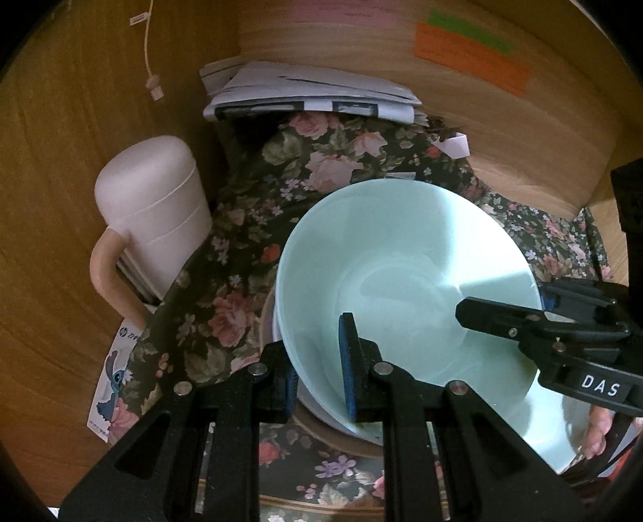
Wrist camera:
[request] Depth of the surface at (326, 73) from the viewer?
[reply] 25.7 centimetres
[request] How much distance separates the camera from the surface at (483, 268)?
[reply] 13.9 centimetres
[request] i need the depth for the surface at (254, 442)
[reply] 4.9 centimetres
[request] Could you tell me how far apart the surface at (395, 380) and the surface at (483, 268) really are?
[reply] 11.3 centimetres
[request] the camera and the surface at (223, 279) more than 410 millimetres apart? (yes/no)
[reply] no
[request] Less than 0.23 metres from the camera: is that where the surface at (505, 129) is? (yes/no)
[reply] no
